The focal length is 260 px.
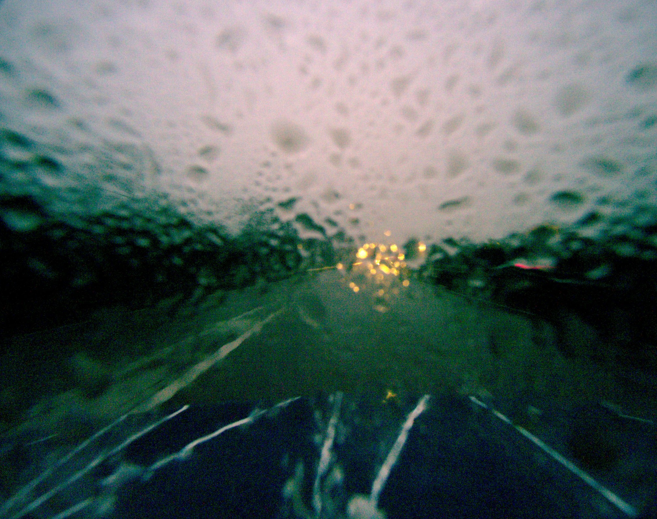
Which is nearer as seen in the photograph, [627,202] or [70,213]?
[70,213]

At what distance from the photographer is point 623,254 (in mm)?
22778

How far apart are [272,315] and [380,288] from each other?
8.68m

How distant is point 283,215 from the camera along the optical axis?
238 ft

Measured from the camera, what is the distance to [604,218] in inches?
978

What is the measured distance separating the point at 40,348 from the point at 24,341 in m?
1.37

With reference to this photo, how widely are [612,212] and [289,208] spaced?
6289 cm

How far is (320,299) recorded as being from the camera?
11862 mm

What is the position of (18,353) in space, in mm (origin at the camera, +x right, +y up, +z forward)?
(-6556, -1993, 5762)

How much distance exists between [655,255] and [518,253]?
17535mm

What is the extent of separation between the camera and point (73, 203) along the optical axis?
19.4m

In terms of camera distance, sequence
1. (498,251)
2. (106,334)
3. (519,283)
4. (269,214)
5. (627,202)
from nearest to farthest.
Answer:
(106,334), (519,283), (627,202), (498,251), (269,214)

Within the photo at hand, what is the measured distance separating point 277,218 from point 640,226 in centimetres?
6386

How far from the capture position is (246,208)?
5765 cm

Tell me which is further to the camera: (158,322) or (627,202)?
(627,202)

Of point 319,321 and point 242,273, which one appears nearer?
point 319,321

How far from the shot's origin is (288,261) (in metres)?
41.6

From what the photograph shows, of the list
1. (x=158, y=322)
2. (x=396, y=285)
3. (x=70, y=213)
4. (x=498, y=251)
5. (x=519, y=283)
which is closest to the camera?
(x=158, y=322)

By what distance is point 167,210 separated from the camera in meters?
17.3

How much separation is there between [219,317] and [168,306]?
14.5 feet

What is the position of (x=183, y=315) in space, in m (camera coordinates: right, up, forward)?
(-5.08, -1.96, 9.30)

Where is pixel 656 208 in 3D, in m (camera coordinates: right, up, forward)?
(27.65, 4.29, 20.49)

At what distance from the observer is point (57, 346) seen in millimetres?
6037
